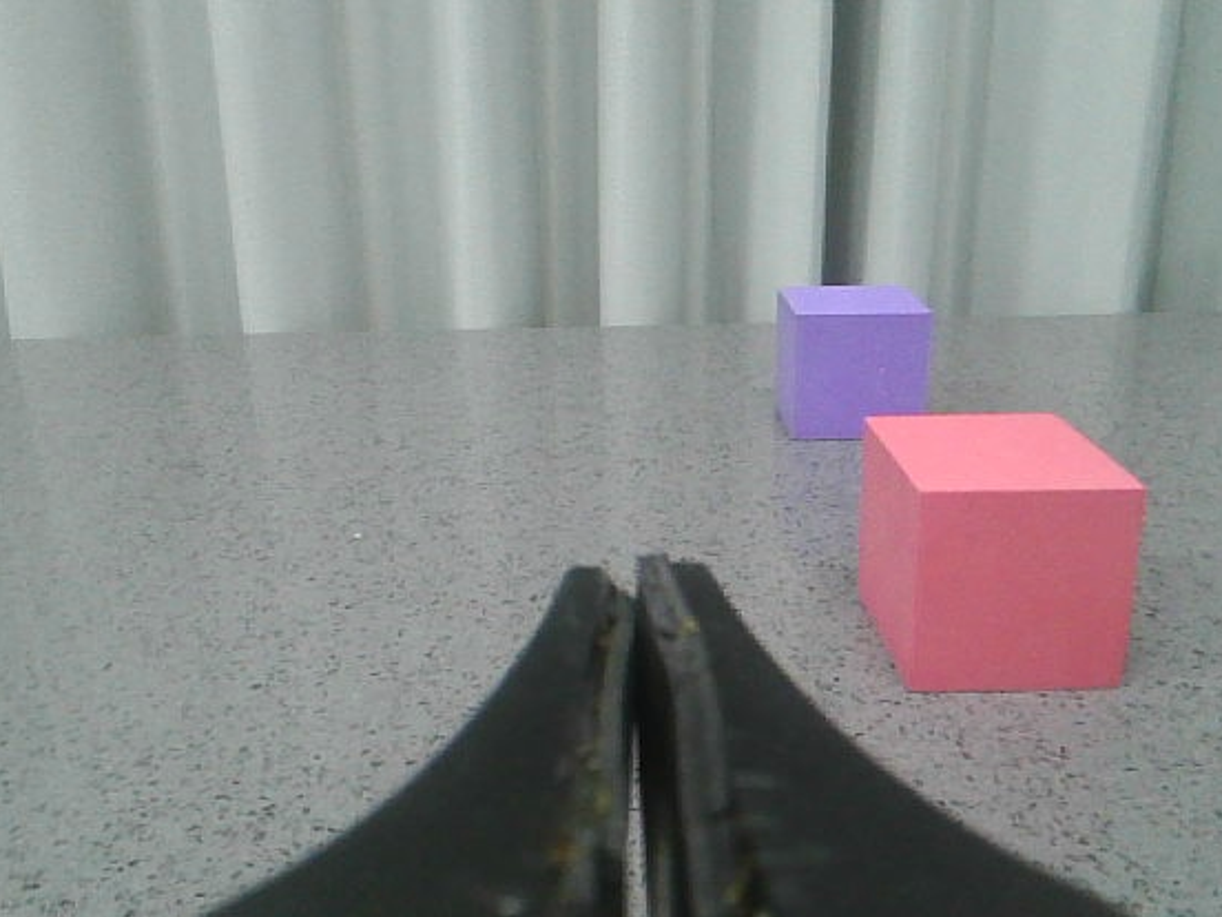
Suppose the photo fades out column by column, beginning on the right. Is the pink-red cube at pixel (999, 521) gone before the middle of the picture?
Yes
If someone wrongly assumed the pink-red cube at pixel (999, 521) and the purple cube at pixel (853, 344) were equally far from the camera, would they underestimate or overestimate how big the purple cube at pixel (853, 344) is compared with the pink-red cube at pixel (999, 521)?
Underestimate
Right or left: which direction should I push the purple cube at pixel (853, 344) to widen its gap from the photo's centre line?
Right
